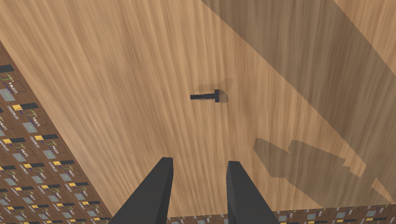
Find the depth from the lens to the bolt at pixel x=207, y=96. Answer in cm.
Somewhere near 22.6 cm.

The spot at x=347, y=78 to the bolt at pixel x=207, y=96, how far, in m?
My estimate is 0.150 m.

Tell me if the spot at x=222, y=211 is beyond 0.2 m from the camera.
Yes

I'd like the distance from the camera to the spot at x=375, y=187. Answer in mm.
It's 305 mm away.

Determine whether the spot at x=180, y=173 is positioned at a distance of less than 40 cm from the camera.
Yes

